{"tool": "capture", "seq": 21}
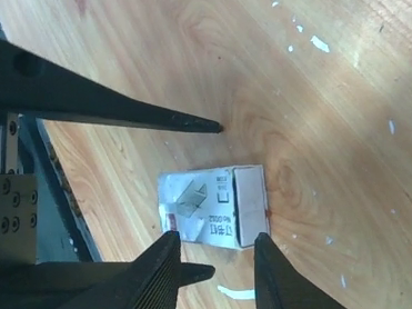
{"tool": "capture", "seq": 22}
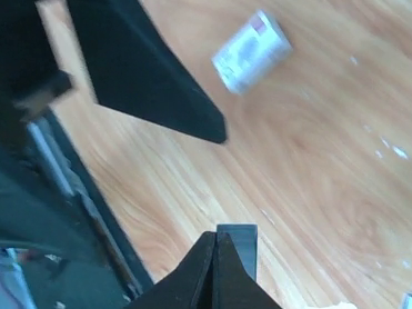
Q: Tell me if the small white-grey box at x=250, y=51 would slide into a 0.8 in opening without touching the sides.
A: nope
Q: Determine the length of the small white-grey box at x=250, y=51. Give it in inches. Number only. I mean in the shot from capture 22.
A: 2.3
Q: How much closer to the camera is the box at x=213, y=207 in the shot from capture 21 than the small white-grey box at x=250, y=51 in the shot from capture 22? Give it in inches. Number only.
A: 6.4
